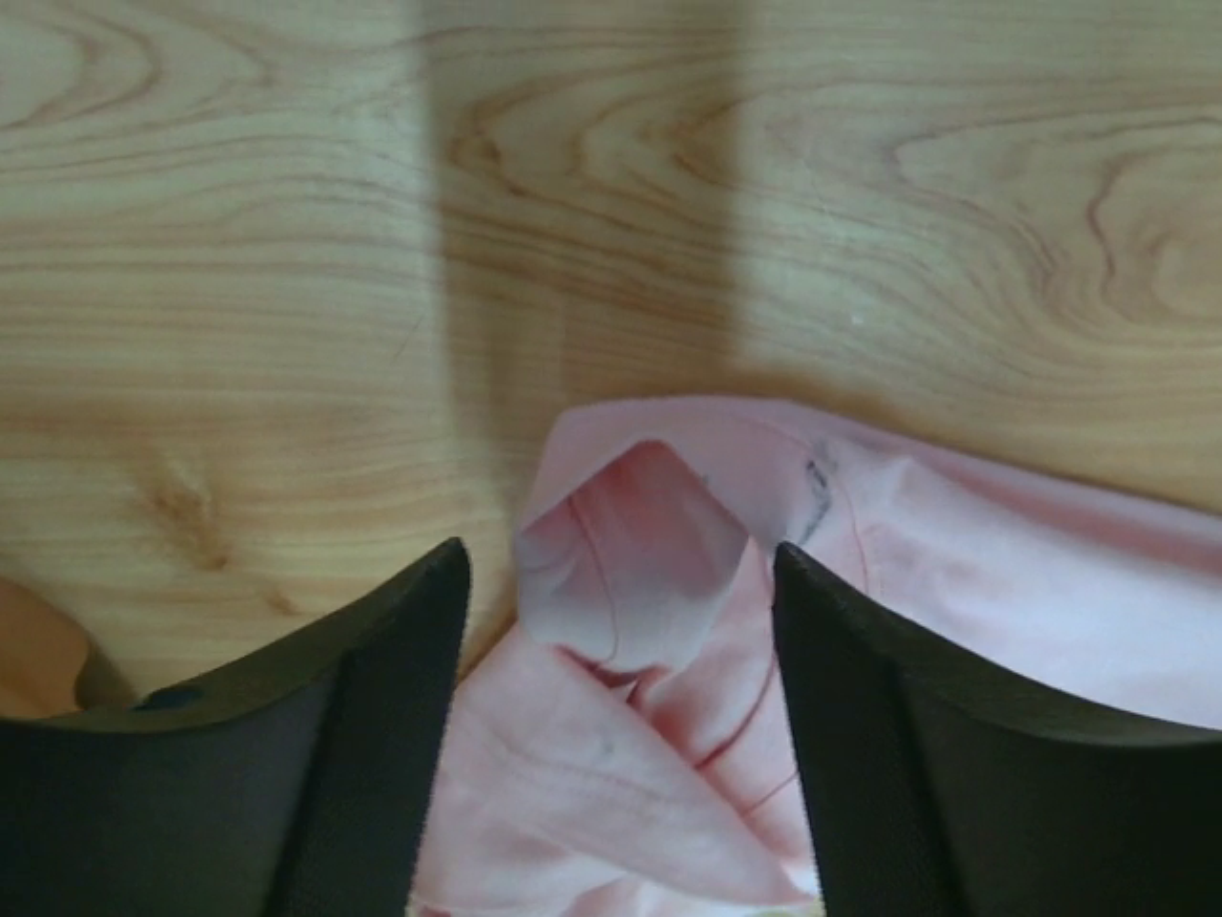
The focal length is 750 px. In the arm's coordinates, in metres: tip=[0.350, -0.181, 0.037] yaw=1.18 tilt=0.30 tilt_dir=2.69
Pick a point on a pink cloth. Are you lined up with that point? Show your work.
Pink cloth: pixel (617, 782)
Spot straight below the gripper: (617, 506)
Offset right in the picture ≈ 0.000 m
Offset up in the picture ≈ -0.080 m
Picture right, in the arm's axes = (cos(yaw), sin(yaw)) = (cos(1.18), sin(1.18)) = (0.381, 0.925)
Picture up, in the arm's axes = (-sin(yaw), cos(yaw)) = (-0.925, 0.381)
Move = offset right × picture right + offset up × picture up = 0.000 × (0.381, 0.925) + (-0.080) × (-0.925, 0.381) = (0.074, -0.030) m
Target = tip + move = (0.350, -0.181) + (0.074, -0.030) = (0.424, -0.211) m
Distance to move = √(0.074² + (-0.030)²) = 0.080 m
Lined up (within 0.02 m)? 0.080 ≥ 0.02, so no
